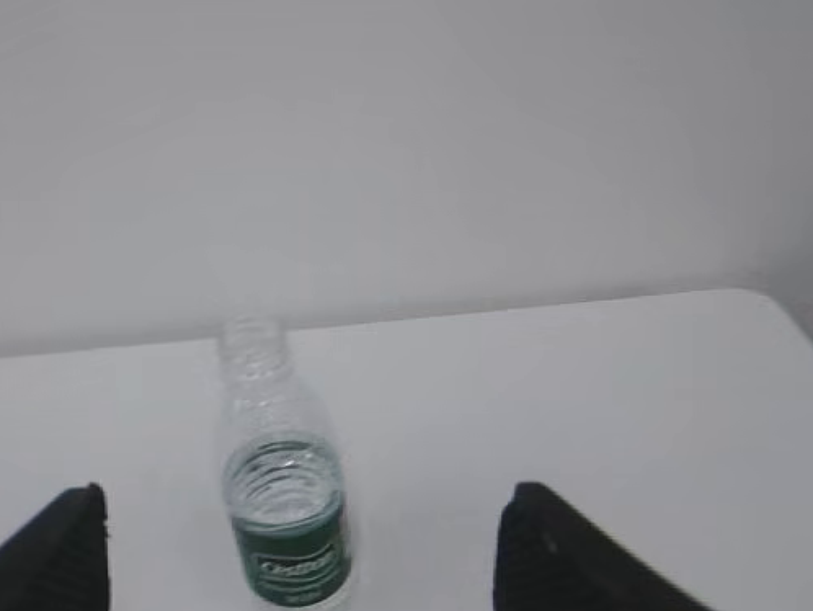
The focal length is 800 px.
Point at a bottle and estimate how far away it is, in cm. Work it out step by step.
Position in the image: (284, 512)
Edges: (221, 473), (337, 454)
Size in the image = √((337 − 221)² + (473 − 454)²) = 118 px
Real size ≈ 5.5 cm
Depth = focal length × real size ÷ size in the image = 800 × 5.5 ÷ 118 = 37.3 cm
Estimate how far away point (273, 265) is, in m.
0.613
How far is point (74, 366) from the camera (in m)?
0.623
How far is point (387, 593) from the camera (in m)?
0.431
